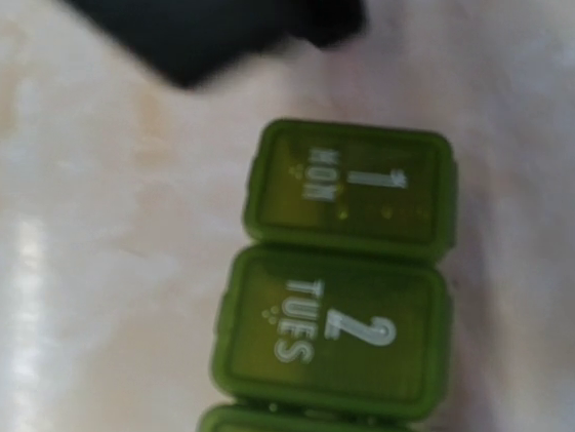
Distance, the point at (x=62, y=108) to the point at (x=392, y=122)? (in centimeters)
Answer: ~10.2 cm
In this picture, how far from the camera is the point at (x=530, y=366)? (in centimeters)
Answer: ~12.0 cm
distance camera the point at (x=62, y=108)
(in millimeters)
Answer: ~156 mm
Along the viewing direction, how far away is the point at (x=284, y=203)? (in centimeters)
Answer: ~10.1 cm
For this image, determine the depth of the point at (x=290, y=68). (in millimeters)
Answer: ~160 mm
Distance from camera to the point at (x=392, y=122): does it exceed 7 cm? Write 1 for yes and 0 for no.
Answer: 1
